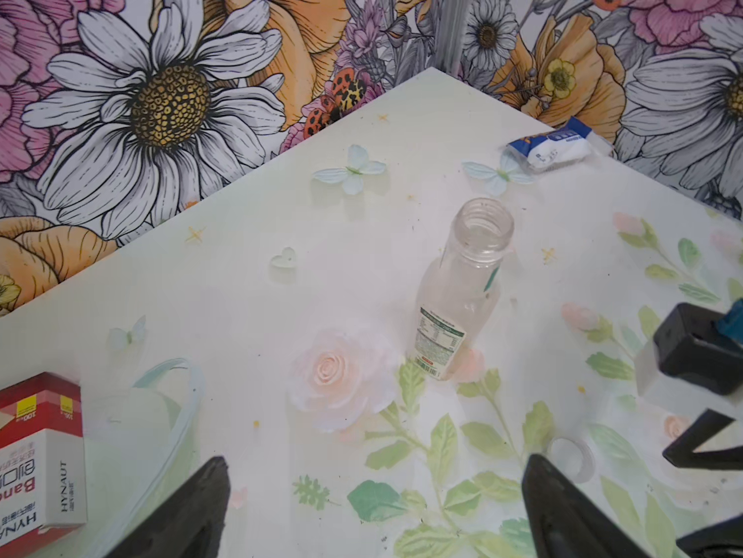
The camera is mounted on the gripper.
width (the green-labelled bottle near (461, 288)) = 58 mm
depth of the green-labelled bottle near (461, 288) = 247 mm
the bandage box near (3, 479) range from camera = 273 mm
